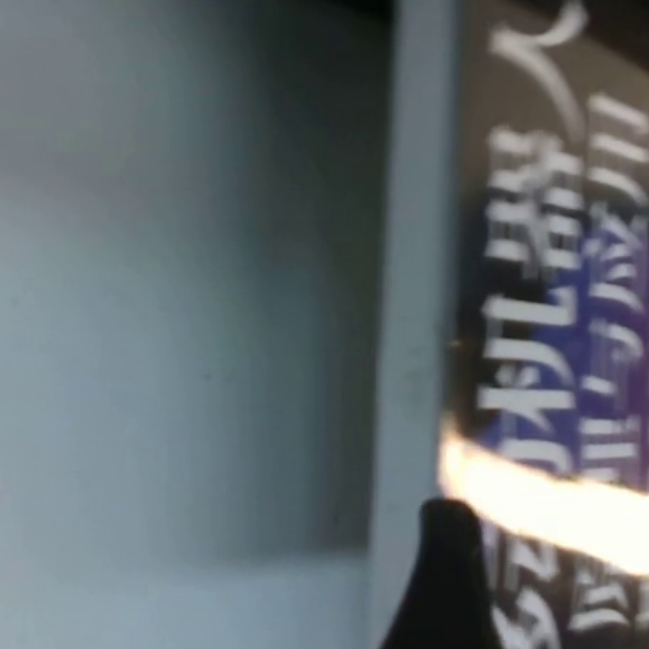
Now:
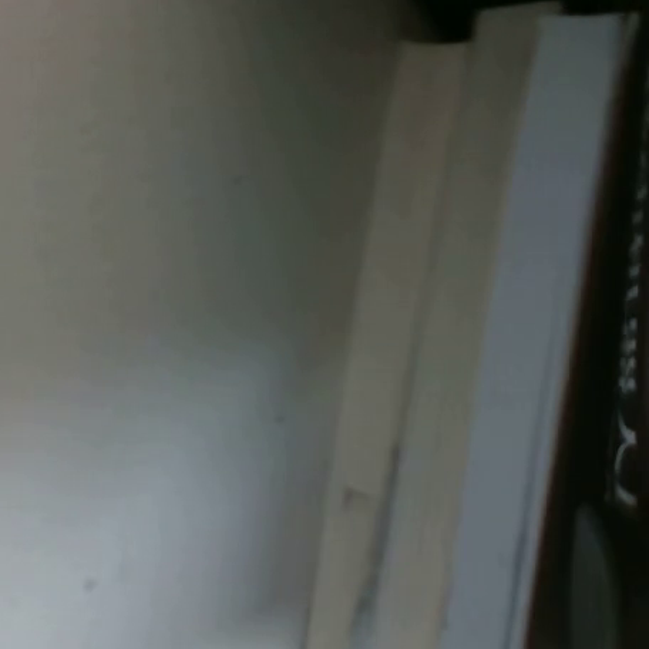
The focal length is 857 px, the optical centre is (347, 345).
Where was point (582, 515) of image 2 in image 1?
on the gripper
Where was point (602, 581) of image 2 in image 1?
on the gripper
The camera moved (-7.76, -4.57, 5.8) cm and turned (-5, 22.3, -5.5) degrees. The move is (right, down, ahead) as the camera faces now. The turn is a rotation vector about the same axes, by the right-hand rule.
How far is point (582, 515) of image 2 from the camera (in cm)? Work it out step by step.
Match in image 1: it moves with the camera, so can't triangulate
Depth: about 11.0 cm
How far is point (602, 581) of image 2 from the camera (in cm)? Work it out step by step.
Match in image 1: it moves with the camera, so can't triangulate
Depth: about 9.2 cm
